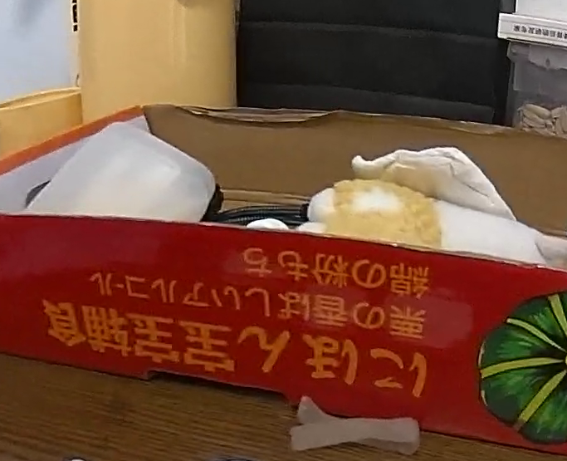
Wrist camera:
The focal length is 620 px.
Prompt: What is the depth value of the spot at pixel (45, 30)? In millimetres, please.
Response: The spot at pixel (45, 30) sits 852 millimetres from the camera.

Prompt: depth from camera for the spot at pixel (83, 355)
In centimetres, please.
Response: The spot at pixel (83, 355) appears at a camera distance of 24.4 centimetres.

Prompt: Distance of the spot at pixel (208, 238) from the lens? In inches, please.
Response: From the lens, the spot at pixel (208, 238) is about 7.8 inches away.

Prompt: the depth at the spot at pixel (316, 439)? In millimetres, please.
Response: Measured from the camera, the spot at pixel (316, 439) is 199 millimetres away.

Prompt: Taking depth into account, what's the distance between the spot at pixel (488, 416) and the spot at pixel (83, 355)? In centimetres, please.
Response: The estimated distance from the spot at pixel (83, 355) to the spot at pixel (488, 416) is 16.1 centimetres.

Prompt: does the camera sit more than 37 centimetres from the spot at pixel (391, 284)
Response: No.

